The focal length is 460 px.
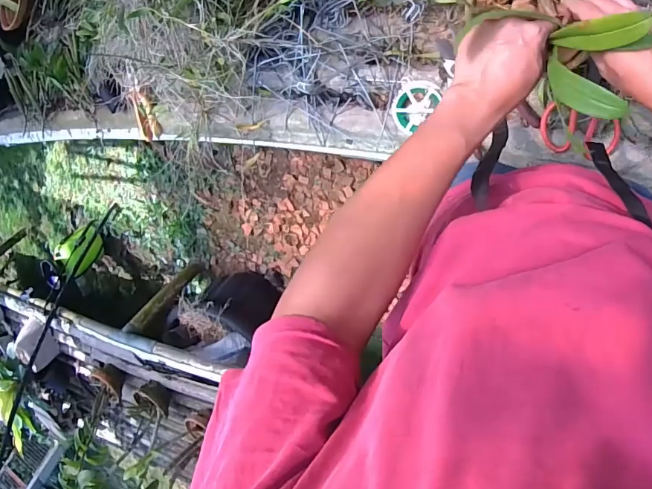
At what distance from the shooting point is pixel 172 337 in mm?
1602

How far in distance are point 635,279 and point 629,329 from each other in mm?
44

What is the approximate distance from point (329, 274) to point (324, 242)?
0.095 ft

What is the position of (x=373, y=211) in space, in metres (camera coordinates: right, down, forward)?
(0.038, -0.027, 0.367)

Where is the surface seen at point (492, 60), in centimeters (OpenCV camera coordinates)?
(14.0, -16.8, 37.0)

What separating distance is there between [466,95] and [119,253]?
1.94m

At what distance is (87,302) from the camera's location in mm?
2017

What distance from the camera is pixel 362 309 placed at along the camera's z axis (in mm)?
364

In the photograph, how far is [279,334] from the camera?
0.33 metres

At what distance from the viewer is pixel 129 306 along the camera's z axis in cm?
204.4

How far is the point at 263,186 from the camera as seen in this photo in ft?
5.14

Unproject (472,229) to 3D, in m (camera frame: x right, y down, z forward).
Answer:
(0.120, -0.013, 0.361)

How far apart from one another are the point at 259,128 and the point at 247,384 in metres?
0.55

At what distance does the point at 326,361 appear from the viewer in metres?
0.31

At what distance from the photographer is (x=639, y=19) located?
278mm

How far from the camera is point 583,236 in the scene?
1.008 feet
